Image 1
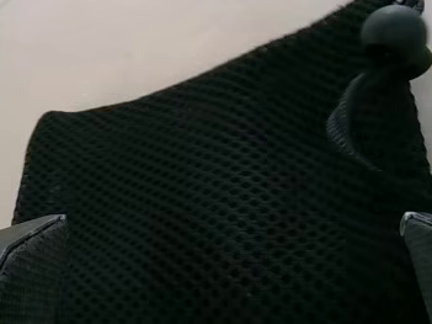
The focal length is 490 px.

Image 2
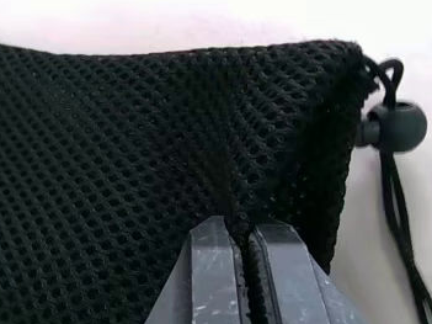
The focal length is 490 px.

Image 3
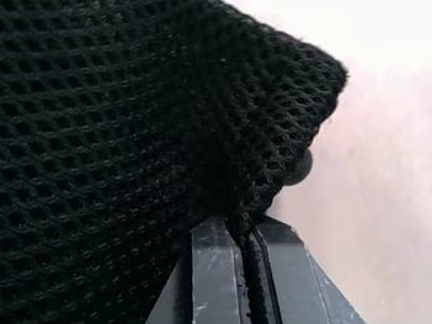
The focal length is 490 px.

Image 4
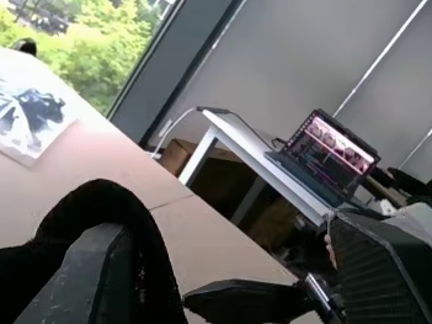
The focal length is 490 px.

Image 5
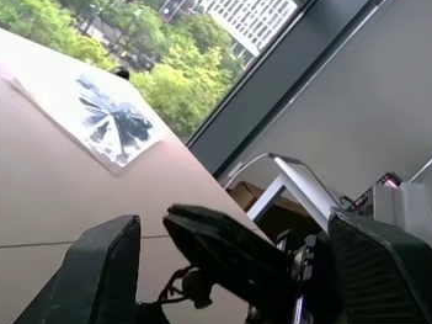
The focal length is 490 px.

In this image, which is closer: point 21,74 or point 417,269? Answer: point 417,269
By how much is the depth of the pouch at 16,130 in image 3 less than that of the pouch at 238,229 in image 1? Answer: 1.9 in
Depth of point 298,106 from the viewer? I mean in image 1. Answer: 5.3 in
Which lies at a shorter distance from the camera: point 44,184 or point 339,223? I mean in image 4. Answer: point 339,223
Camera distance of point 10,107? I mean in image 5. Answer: 20.2 in
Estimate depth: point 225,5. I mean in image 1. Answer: 7.8 in
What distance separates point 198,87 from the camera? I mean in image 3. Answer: 4.3 in
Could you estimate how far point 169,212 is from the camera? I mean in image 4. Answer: 25.8 in
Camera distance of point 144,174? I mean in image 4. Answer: 28.0 in
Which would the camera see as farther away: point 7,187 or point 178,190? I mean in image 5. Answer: point 178,190
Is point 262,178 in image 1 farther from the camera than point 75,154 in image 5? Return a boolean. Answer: false
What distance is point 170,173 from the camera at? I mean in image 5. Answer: 27.4 in
